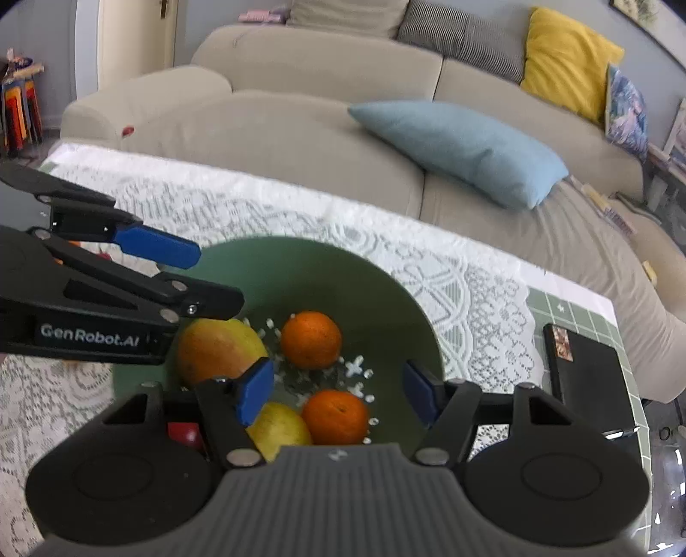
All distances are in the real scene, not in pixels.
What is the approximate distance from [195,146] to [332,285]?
50.0cm

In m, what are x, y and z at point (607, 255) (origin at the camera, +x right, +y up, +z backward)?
(0.605, 0.075, -0.534)

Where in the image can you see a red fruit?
[185, 433]

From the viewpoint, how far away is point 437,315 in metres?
0.331

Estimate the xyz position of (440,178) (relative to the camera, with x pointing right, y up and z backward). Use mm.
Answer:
(211, 229, -614)

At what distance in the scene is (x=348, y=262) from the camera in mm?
245

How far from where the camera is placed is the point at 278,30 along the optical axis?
0.927 meters

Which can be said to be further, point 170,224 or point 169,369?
point 170,224

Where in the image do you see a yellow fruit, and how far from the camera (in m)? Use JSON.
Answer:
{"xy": [281, 431], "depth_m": 0.160}

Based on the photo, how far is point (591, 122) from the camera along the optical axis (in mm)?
838

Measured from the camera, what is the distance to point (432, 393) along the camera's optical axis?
0.330 ft

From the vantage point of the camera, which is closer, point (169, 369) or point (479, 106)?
point (169, 369)

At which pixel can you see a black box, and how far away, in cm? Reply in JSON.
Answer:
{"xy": [590, 369], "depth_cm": 29.0}

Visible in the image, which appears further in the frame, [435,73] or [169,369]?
[435,73]

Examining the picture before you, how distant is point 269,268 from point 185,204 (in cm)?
24.2

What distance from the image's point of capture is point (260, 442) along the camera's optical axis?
15.1cm

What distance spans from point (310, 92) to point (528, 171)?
83.5 centimetres

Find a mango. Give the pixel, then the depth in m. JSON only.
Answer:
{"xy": [219, 349], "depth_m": 0.194}

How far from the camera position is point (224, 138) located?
581mm

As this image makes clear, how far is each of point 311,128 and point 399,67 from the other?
0.560 meters

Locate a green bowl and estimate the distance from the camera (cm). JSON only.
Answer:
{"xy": [343, 274], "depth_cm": 24.9}

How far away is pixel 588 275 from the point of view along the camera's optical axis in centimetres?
49.5
